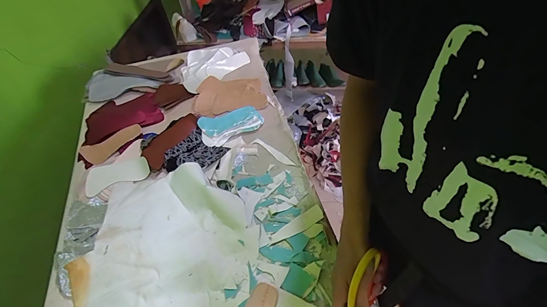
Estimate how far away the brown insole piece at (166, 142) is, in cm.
80.7
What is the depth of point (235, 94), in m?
0.890
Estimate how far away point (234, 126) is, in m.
0.814
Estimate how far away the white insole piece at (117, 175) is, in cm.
74.9
